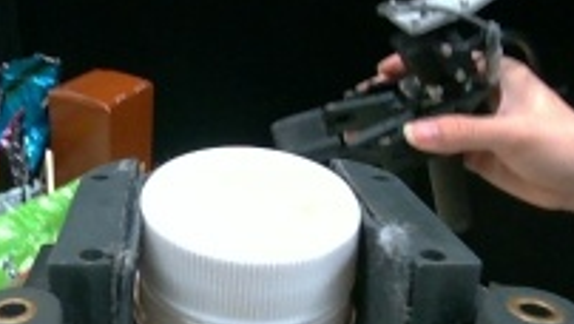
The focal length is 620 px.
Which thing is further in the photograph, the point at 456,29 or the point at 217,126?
the point at 217,126

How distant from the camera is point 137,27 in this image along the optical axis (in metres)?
1.36

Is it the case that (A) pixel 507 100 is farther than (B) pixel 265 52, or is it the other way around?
(B) pixel 265 52

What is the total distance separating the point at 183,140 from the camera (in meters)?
1.43

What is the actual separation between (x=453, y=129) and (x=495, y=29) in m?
0.06

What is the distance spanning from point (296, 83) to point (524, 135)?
91.4cm

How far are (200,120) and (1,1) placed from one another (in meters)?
0.56

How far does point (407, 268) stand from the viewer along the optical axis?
0.255ft

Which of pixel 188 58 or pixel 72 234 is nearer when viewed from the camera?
pixel 72 234

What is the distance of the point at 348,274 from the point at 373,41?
3.803 feet

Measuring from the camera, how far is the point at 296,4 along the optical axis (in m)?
1.23

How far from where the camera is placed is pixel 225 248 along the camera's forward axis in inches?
2.85

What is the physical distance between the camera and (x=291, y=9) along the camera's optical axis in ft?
4.05

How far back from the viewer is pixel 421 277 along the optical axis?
77 millimetres

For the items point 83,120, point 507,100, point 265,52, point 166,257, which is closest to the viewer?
point 166,257

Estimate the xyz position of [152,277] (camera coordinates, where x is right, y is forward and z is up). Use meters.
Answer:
(-0.018, 0.078, -0.015)

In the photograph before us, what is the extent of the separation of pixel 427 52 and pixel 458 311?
33.6 cm

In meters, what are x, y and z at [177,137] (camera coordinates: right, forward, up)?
(-0.259, 1.432, 0.057)

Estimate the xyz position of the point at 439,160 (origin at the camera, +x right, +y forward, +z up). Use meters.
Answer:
(0.103, 0.453, 0.001)

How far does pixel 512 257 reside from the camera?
4.059ft

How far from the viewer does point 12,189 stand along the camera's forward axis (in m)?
0.38

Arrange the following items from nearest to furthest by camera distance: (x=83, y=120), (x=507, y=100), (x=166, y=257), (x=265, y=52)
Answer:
(x=166, y=257) → (x=83, y=120) → (x=507, y=100) → (x=265, y=52)

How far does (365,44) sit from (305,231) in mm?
1166
